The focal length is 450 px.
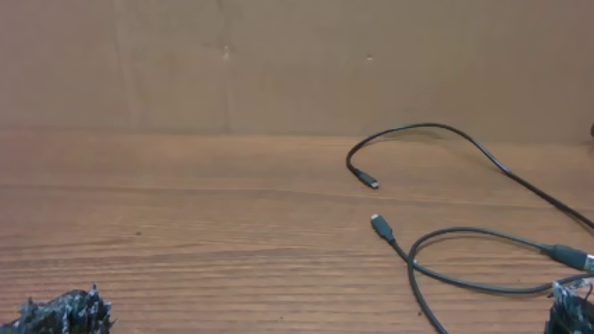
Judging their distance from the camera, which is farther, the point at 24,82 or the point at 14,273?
the point at 24,82

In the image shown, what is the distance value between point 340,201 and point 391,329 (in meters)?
0.178

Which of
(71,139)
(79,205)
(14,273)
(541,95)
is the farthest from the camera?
(71,139)

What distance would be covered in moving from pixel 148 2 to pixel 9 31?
0.680 feet

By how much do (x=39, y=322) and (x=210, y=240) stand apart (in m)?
0.355

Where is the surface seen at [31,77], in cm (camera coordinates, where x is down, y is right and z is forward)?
(-12.8, -37.6, 66.2)

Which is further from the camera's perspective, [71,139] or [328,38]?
[71,139]

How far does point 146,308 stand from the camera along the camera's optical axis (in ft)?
1.172

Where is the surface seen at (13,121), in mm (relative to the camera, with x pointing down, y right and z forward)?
(-68, -421, 698)

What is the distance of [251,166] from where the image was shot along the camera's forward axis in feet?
1.837

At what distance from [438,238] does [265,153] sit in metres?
0.260

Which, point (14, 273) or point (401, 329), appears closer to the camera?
point (401, 329)

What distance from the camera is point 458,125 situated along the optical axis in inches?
23.91

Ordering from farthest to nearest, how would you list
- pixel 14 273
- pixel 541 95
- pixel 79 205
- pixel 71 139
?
1. pixel 71 139
2. pixel 541 95
3. pixel 79 205
4. pixel 14 273

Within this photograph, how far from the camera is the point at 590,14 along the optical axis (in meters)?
0.523

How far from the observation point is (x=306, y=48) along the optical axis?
0.590 meters

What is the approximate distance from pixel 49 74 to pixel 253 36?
0.302 m

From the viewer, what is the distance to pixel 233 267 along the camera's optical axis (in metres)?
0.394

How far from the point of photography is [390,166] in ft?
1.795

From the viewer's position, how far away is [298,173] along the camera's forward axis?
54.1 centimetres

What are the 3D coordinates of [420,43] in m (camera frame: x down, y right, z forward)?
(-0.159, 0.160, 0.567)

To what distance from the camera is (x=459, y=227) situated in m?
0.424

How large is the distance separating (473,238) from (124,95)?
504mm
